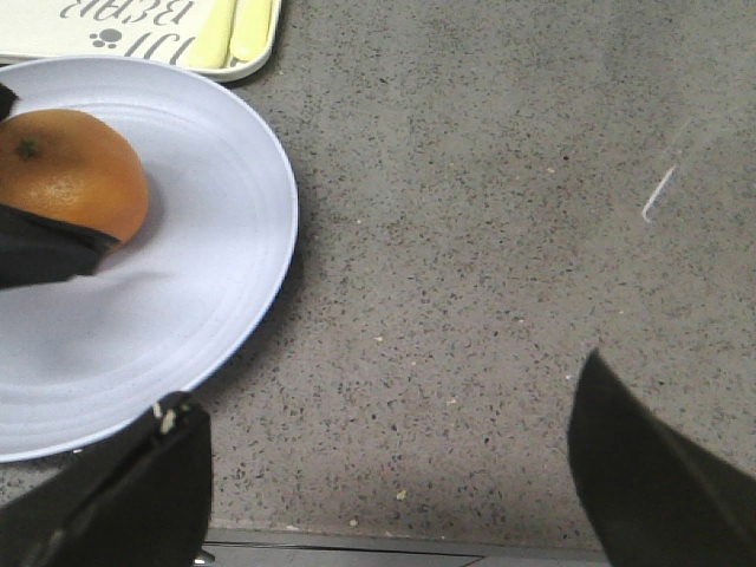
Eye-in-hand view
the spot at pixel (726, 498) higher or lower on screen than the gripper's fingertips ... lower
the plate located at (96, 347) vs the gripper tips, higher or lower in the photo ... higher
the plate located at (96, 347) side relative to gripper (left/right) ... left
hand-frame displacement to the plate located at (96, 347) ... left 13.3cm; down 5.9cm; forward 14.4cm
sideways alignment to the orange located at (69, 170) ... left 13.6cm
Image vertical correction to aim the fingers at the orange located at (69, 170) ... up
